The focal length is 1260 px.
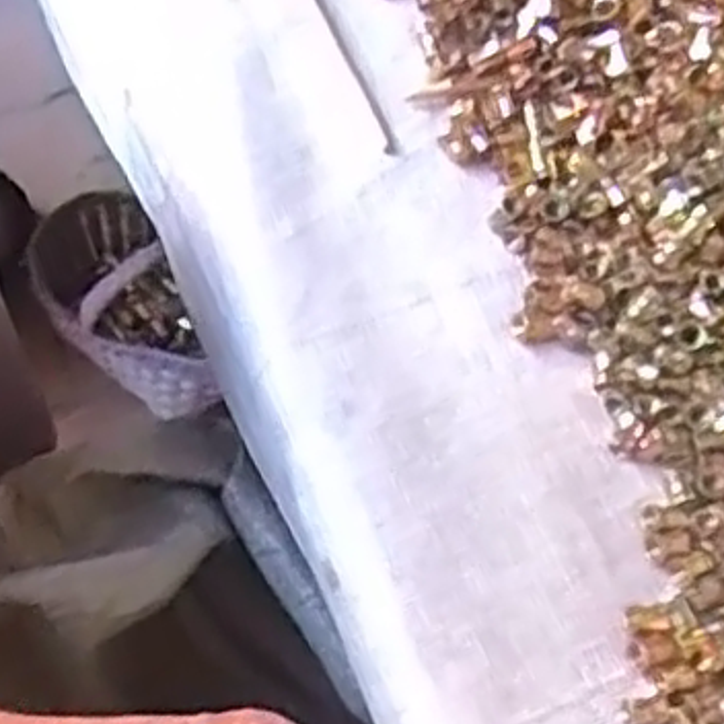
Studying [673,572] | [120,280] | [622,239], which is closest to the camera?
[673,572]

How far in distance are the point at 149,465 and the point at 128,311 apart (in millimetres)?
403

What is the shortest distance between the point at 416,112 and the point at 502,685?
0.196 meters

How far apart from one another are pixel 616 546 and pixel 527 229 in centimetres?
10.9

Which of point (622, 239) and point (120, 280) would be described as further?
point (120, 280)

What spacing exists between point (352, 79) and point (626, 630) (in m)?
0.206

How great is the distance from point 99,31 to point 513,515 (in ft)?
0.773

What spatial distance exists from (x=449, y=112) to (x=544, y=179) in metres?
0.040

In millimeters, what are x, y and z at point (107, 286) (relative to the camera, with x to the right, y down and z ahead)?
(-147, -43, 721)

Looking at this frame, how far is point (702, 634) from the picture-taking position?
0.372 meters

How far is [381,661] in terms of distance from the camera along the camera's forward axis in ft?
1.187

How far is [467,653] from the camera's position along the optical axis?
360mm

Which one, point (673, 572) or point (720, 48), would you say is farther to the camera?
point (720, 48)

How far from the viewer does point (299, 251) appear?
1.339 ft

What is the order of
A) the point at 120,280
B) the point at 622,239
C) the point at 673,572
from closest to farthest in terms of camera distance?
1. the point at 673,572
2. the point at 622,239
3. the point at 120,280

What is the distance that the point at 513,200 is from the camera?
431 mm

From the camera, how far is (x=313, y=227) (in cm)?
41.3

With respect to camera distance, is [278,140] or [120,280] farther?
[120,280]

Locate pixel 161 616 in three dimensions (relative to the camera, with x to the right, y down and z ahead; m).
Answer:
(-0.068, 0.086, 0.418)

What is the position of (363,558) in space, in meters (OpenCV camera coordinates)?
(0.000, 0.058, 0.373)

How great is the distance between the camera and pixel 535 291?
0.417 meters

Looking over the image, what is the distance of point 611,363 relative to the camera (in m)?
0.408

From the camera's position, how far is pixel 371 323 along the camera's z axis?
40.2 cm
